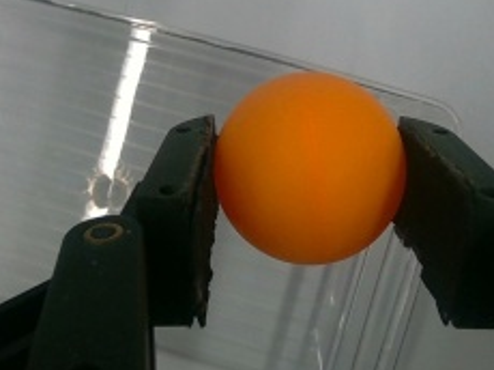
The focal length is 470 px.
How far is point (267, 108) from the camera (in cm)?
8.6
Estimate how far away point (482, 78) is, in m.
0.221
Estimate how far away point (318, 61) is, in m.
0.227
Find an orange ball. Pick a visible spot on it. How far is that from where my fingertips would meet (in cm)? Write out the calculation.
Where the fingertips would meet: pixel (306, 156), depth ≈ 11.4 cm
Orange ball: pixel (308, 145), depth ≈ 7.9 cm
Forward = object depth - fingertip depth = 7.9 - 11.4 = -3.5 cm
Right of the fingertips ≈ -0.2 cm
Down from the fingertips ≈ -0.4 cm
Total distance = √(forward² + right² + down²) = √((-3.5)² + (-0.2)² + (-0.4)²) = 3.5 cm
